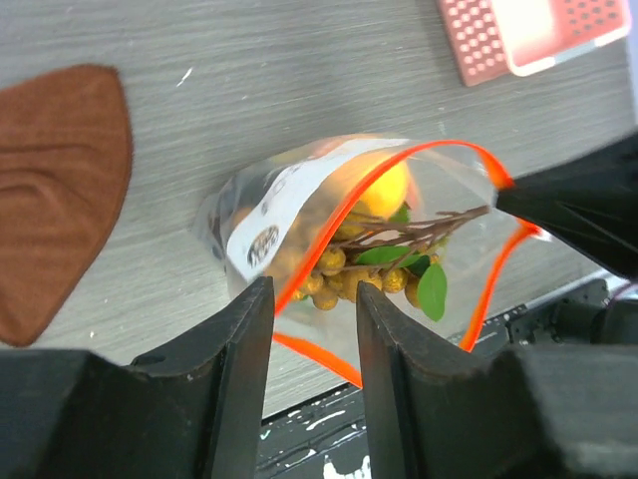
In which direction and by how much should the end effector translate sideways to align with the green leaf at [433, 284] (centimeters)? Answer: Roughly 8.2cm right for the green leaf at [433, 284].
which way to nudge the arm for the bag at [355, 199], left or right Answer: Looks like right.
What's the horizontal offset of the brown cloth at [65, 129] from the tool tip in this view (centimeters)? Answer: Should be 23.1cm left.
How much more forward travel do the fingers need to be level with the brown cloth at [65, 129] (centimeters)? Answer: Approximately 22.1cm.
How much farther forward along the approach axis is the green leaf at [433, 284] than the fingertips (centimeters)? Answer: Something like 6.9cm.
